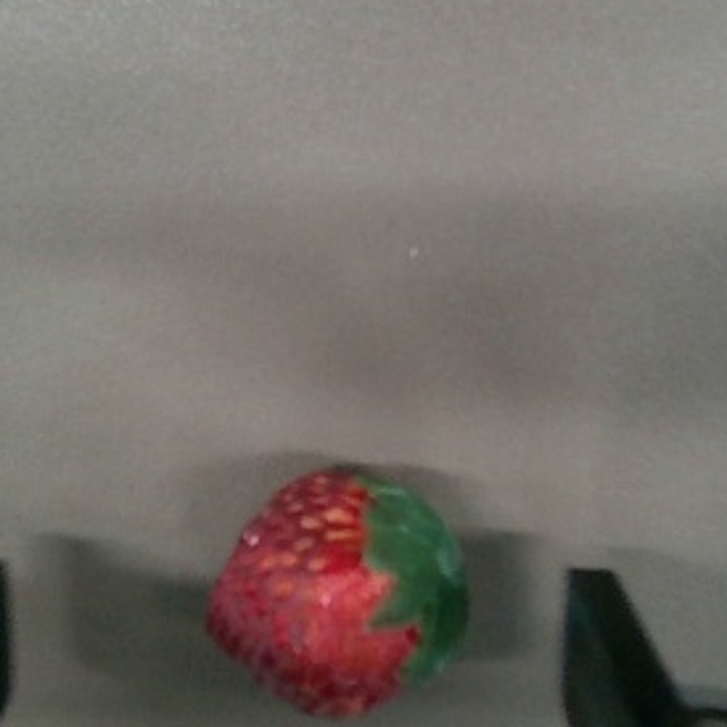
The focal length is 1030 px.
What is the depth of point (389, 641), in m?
0.14
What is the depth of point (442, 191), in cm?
14.7
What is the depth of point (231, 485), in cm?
15.4
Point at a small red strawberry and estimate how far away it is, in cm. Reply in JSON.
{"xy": [342, 596], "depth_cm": 13.6}
